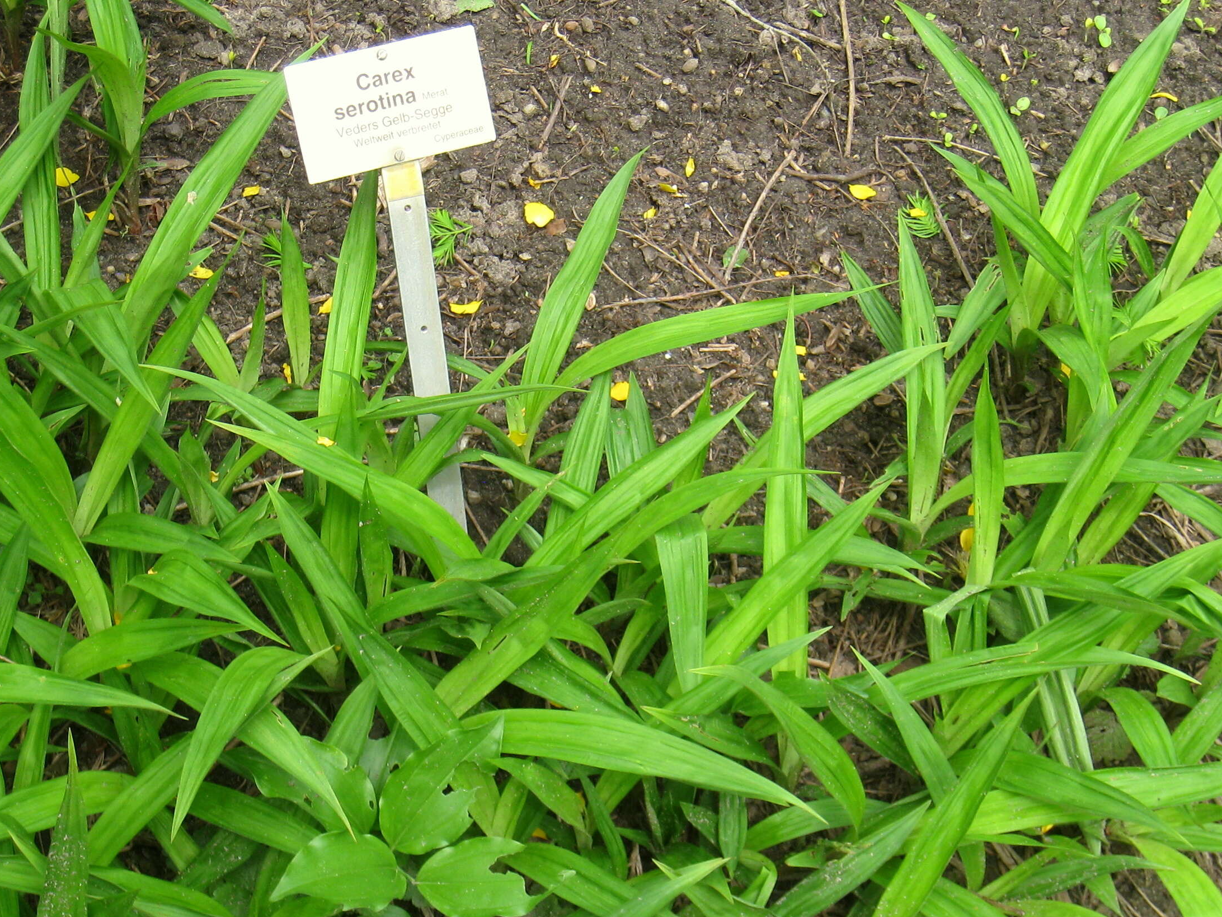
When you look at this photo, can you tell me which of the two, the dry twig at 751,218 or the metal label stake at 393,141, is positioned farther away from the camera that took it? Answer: The dry twig.
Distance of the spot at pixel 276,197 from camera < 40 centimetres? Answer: No.
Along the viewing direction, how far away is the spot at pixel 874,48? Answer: About 97.2 centimetres.
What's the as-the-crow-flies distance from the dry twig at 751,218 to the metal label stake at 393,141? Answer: About 29.1 centimetres.
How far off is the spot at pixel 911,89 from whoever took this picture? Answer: About 96.2 centimetres.
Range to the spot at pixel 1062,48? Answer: About 98.1 centimetres.
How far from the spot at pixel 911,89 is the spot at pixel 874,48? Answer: About 3.8 centimetres.
